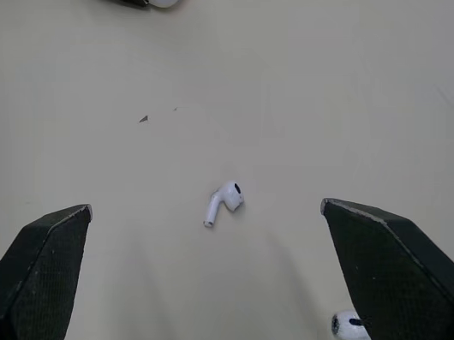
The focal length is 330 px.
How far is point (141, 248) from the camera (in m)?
0.172
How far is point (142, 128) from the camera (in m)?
0.209
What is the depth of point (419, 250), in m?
0.066
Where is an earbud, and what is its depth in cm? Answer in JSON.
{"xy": [229, 194], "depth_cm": 18.7}
